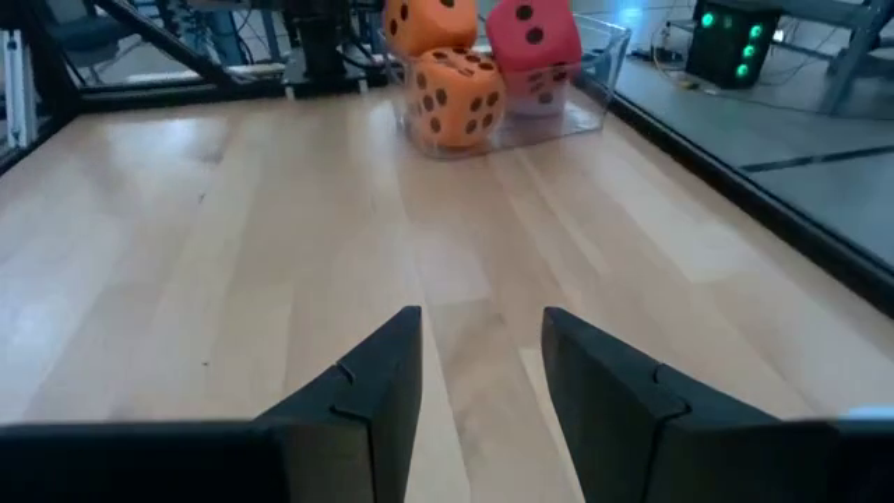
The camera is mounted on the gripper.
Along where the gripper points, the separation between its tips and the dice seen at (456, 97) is 37.7 cm.
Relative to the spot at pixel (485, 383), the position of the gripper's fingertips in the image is higher.
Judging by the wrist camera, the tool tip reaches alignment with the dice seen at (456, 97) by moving up.
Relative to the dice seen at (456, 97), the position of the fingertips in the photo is lower.
